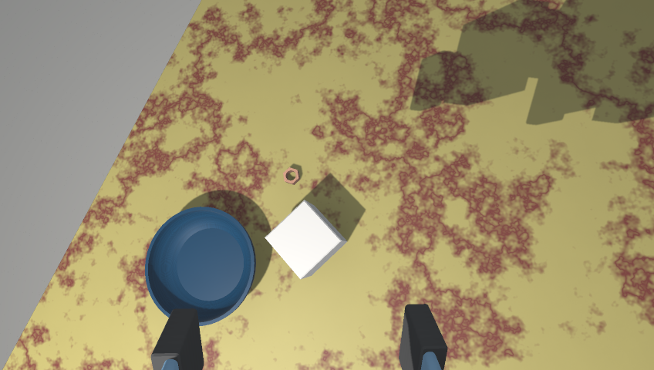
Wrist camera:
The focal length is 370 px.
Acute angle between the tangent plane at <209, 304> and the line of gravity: 55°
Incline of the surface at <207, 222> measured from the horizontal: 38°
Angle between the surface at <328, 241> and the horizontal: 0°
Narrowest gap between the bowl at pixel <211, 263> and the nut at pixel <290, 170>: 5.1 cm
